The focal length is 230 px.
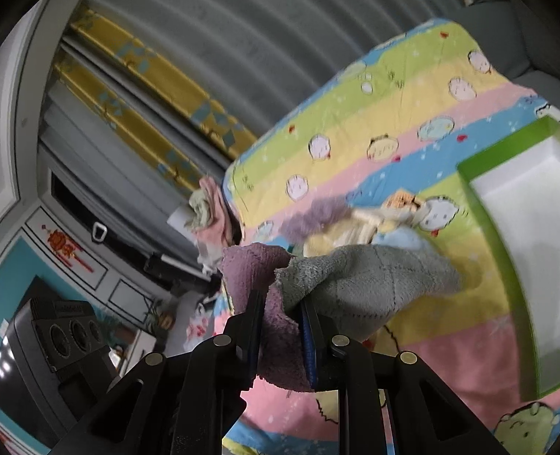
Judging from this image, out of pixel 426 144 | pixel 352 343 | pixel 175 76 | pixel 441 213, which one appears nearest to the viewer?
pixel 352 343

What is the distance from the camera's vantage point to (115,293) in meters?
1.869

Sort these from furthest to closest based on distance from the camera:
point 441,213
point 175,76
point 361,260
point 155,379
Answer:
1. point 175,76
2. point 441,213
3. point 361,260
4. point 155,379

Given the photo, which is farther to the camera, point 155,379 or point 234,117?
point 234,117

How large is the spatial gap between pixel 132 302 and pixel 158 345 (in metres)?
0.582

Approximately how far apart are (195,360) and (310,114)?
66.4cm

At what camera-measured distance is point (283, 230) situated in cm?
36.1

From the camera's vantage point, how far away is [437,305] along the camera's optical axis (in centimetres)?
20.4

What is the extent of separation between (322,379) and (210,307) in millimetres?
1509

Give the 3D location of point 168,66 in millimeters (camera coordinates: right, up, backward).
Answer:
(-575, 848, -851)

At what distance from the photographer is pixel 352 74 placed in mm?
531

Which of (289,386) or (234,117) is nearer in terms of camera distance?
(289,386)

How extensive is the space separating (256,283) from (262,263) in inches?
0.56

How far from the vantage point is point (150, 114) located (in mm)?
963

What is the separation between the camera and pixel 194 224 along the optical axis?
0.868 meters

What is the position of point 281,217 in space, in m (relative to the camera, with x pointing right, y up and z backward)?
(0.004, 0.032, -0.687)

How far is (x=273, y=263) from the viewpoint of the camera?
0.488ft

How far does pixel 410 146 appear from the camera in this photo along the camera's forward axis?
41.9 centimetres

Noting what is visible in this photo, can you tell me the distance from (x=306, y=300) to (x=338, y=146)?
0.557 m

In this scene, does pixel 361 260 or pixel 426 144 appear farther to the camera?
pixel 426 144

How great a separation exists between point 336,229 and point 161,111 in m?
1.130

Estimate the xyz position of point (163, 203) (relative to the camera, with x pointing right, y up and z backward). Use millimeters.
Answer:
(-779, 166, -1372)

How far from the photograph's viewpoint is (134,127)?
1.050 metres
